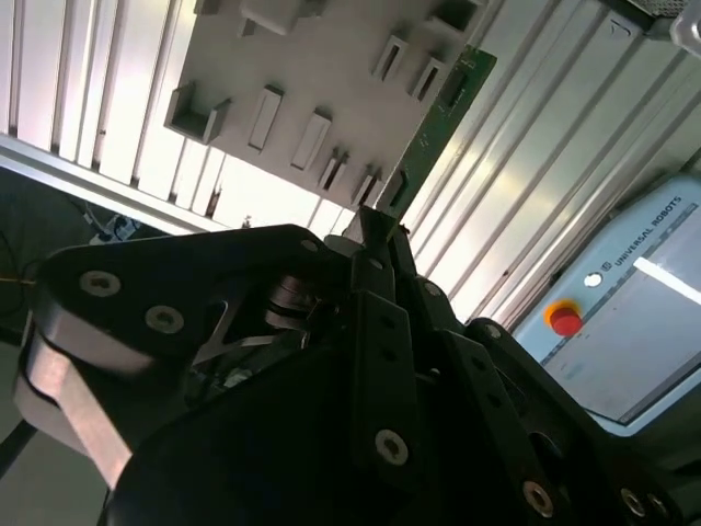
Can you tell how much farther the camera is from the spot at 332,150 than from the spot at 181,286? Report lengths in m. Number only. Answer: 0.319
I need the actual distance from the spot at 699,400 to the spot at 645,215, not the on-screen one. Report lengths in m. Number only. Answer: 1.925
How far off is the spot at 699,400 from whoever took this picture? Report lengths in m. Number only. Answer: 1.781
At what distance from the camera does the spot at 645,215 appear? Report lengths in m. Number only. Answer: 0.396
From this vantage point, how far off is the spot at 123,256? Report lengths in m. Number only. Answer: 0.083
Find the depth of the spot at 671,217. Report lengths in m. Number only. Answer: 0.396
